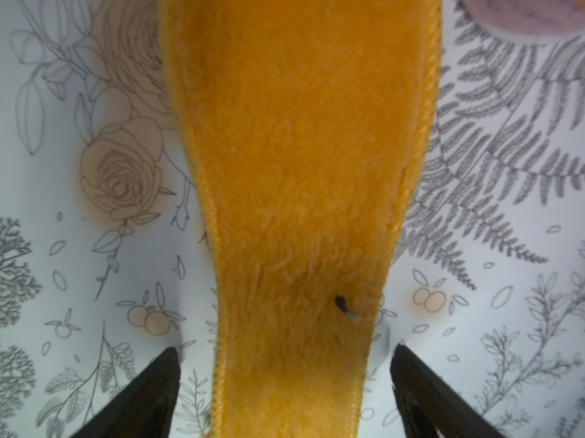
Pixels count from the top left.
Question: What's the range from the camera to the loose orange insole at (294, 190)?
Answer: It's about 0.080 m away.

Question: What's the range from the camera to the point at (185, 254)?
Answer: It's about 0.087 m away.

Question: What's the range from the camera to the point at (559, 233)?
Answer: It's about 0.094 m away.

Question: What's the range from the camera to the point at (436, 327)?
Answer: It's about 0.100 m away.

